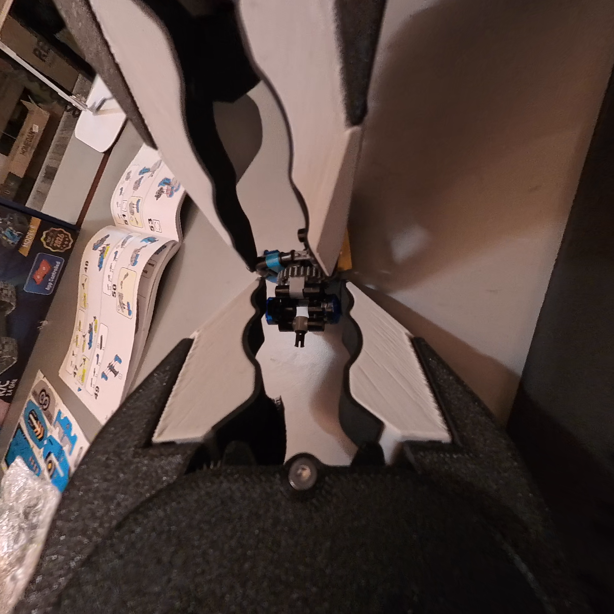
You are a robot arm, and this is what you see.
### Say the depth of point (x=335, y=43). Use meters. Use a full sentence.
The range from the camera to point (x=335, y=43) is 0.063 m.

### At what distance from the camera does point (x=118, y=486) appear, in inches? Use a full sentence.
Along the camera's viewing axis, point (x=118, y=486) is 2.1 in out.

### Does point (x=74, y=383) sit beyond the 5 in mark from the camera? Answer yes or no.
Yes

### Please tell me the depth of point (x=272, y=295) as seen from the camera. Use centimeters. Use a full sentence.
The camera sees point (x=272, y=295) at a depth of 18.0 cm.

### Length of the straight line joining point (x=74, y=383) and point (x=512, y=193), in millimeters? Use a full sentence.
Point (x=74, y=383) and point (x=512, y=193) are 405 mm apart.

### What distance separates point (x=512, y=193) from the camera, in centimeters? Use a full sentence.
Point (x=512, y=193) sits 12.4 cm from the camera.

